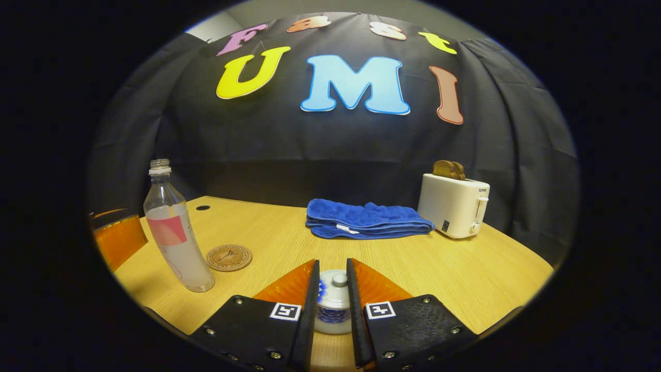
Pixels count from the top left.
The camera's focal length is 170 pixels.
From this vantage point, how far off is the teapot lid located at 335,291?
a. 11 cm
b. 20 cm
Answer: a.
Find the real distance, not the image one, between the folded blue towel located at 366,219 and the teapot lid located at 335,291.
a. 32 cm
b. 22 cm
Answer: a.
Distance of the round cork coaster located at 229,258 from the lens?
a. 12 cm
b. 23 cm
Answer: b.
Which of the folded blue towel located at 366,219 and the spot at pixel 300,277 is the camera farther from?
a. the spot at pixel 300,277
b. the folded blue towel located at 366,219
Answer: b.
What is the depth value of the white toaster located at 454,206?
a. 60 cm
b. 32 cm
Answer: b.
